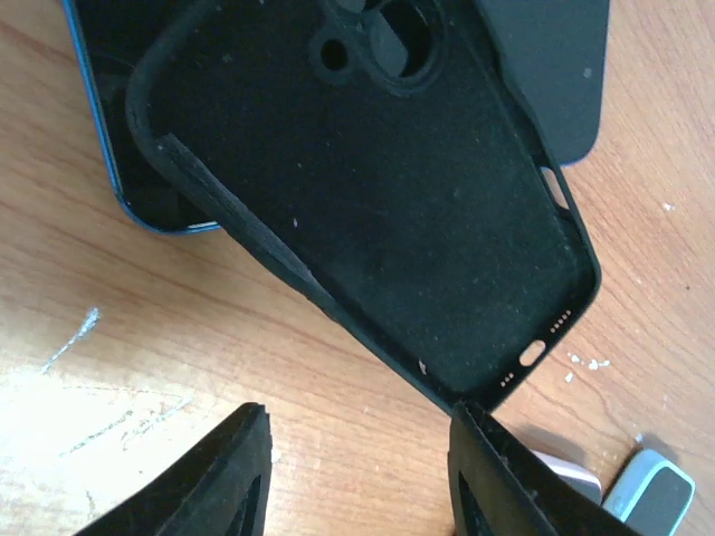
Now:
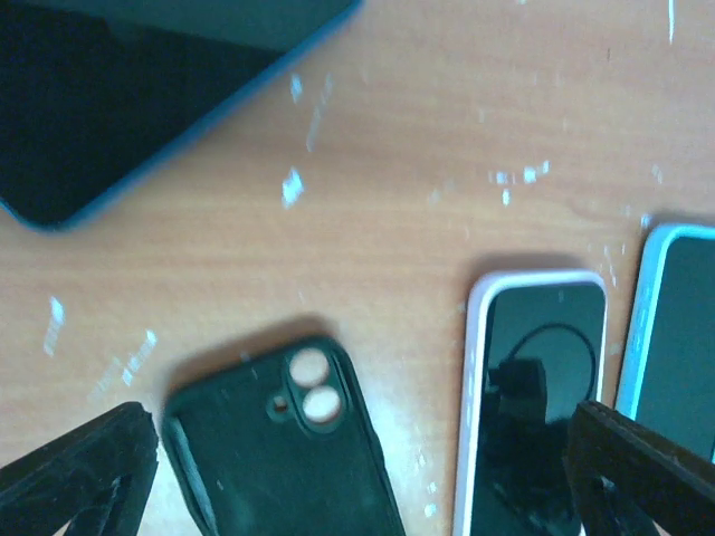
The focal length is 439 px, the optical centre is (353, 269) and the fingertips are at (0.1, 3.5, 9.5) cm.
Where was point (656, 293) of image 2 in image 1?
[628, 510]
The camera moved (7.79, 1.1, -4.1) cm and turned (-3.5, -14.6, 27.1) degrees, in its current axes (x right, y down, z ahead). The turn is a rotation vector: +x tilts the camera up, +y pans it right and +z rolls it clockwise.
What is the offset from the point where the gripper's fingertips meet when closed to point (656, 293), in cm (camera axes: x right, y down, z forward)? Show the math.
In image 1: (628, 510)
Lens distortion: small
Corrected for the turn = (628, 510) rotated by (3.5, 14.6, -27.1) degrees = (908, 320)
Shift in x = 908 - 656 = 252 px
Pixels from centre = 908 - 353 = 555 px
Depth = (focal length * move right - pixels from centre * move ahead) / shift = (439 * 7.79 - 555 * (-4.1)) / 252 = (3419.81 - (-2275.5)) / 252 = 5695.31 / 252 = 22.6 cm
Right of the camera: about 15.8 cm
Down from the camera: about 1.2 cm
From the fingertips = (right, down, depth) - fingertips = (15.8, 1.2, 22.6) - (0.1, 3.5, 9.5) = (15.7, -2.3, 13.1) cm
Would closing now pinch that exact spot? no
